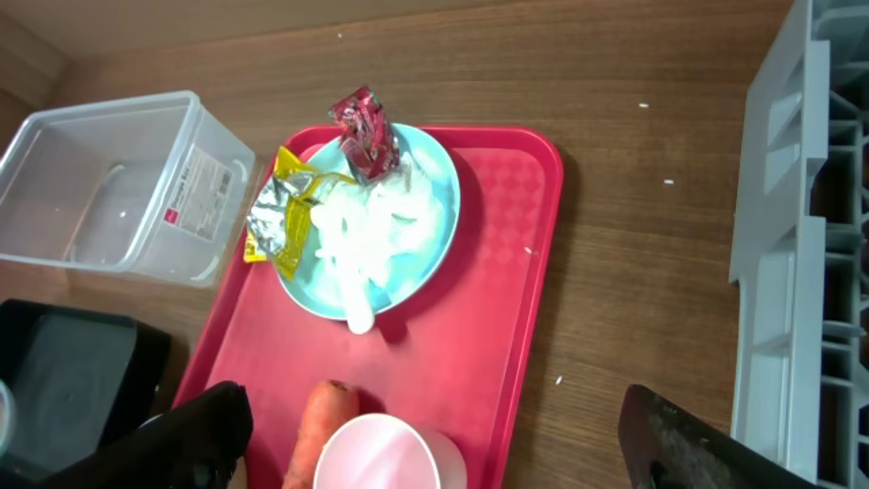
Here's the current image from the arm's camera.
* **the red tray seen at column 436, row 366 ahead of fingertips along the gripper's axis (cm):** 19.1
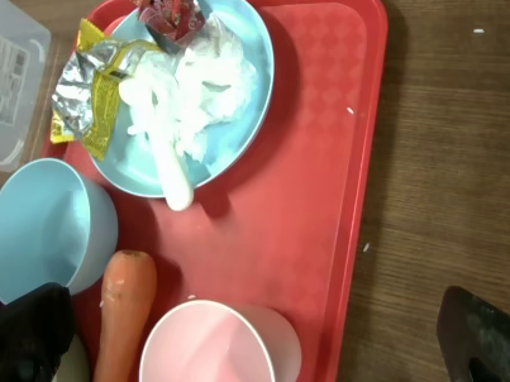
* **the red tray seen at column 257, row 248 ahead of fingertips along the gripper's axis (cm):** 16.8
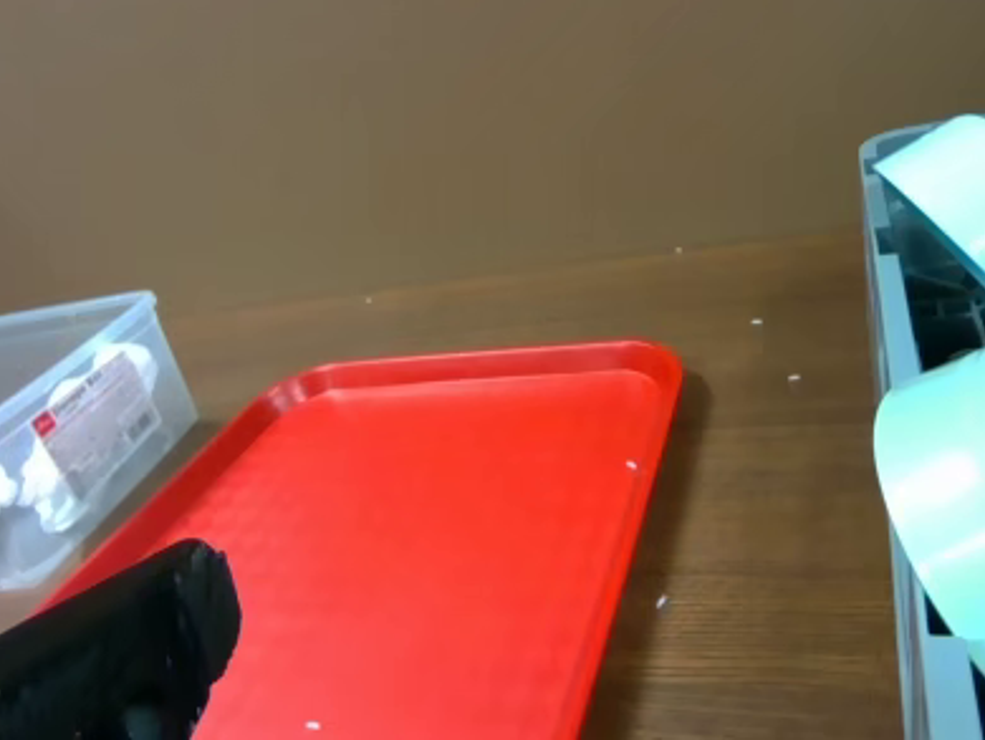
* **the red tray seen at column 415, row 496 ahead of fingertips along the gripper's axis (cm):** 27.7
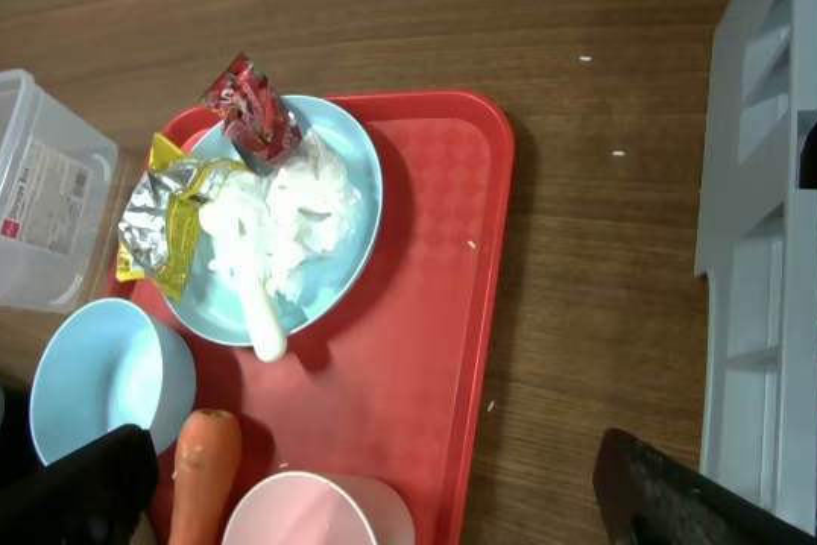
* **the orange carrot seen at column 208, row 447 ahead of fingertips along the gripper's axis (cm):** 14.6
